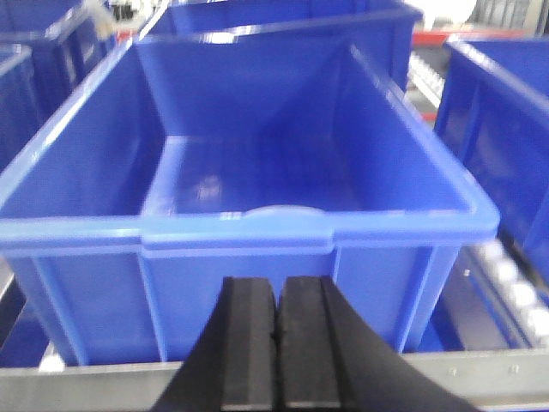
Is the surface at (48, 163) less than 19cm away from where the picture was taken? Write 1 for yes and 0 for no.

0

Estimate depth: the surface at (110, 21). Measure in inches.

32.8

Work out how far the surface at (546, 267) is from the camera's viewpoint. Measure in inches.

19.2

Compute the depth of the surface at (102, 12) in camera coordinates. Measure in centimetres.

82.0

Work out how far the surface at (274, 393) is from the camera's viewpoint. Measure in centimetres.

7.3

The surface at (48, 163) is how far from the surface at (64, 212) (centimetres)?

4.7

